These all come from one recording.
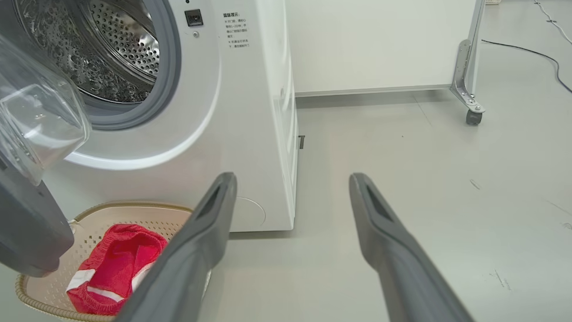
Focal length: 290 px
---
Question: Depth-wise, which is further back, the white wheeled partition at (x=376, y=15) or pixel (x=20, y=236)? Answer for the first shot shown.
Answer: white wheeled partition at (x=376, y=15)

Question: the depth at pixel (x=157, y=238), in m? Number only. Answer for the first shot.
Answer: 0.525

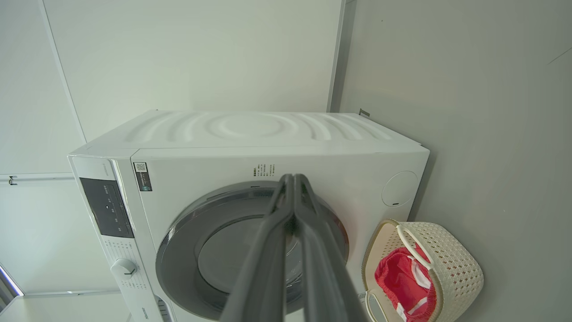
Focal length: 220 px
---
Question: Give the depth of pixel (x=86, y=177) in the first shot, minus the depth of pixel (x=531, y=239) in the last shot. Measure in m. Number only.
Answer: 0.274

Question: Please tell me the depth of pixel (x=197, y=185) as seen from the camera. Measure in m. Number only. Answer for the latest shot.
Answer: 0.387

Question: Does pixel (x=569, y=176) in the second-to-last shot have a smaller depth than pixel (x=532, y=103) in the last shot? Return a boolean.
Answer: false

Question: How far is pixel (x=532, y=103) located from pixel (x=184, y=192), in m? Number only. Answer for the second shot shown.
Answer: 0.530

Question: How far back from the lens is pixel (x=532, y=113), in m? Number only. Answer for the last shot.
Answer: 0.272

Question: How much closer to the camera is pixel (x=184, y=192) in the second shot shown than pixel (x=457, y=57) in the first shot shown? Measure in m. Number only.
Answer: 0.557

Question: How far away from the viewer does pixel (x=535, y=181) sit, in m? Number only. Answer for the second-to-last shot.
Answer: 0.696

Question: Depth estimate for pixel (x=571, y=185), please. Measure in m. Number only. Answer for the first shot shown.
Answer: 0.670

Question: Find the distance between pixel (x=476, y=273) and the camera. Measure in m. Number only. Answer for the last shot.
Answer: 0.345

